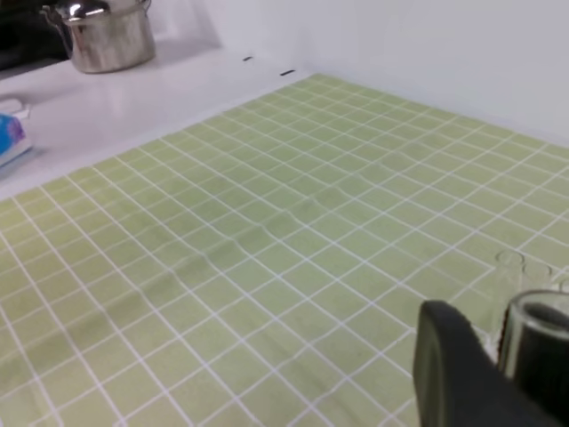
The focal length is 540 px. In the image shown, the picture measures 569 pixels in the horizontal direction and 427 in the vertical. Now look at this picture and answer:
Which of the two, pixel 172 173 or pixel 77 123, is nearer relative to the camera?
pixel 172 173

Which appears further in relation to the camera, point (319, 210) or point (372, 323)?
point (319, 210)

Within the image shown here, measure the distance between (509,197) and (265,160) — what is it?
31.0cm

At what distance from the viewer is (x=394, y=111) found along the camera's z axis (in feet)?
2.694

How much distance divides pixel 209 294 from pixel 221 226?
114 mm

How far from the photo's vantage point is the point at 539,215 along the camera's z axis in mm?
570

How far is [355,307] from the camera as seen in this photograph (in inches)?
19.23

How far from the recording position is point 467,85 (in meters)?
0.757

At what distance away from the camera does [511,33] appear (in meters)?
0.674

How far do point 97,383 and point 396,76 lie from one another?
2.101 feet

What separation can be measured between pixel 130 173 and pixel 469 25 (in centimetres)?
49.4

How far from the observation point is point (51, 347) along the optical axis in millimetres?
487

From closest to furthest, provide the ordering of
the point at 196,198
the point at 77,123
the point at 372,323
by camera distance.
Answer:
the point at 372,323 < the point at 196,198 < the point at 77,123

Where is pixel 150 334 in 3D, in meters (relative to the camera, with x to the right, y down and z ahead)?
(-0.112, 0.094, 0.488)

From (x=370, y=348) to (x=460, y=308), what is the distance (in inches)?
3.64

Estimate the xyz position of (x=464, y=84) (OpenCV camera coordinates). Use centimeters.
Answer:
(26.4, -20.2, 76.0)

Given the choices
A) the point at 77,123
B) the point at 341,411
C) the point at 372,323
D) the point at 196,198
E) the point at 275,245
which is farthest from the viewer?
the point at 77,123

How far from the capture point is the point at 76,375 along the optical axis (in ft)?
1.495

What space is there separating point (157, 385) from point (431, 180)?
0.398m

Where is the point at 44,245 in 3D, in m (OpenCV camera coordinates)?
(-0.263, 0.018, 0.622)

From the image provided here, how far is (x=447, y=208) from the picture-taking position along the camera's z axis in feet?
1.966

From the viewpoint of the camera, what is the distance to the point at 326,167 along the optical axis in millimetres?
705

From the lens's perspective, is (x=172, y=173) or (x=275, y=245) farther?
(x=172, y=173)
